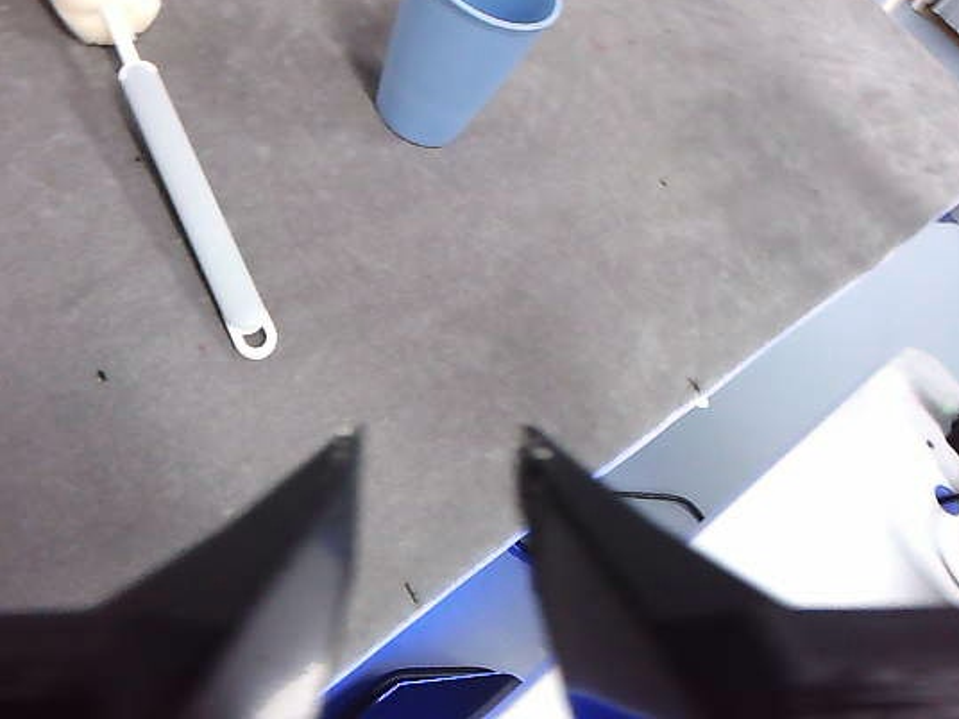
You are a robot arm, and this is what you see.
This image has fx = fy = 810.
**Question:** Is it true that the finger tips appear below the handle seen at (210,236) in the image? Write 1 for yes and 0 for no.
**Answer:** 1

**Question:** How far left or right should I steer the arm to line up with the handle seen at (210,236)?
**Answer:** 4 in left

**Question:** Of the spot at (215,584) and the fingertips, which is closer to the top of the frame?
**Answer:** the fingertips

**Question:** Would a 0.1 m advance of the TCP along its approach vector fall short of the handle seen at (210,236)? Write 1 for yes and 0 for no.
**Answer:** 1

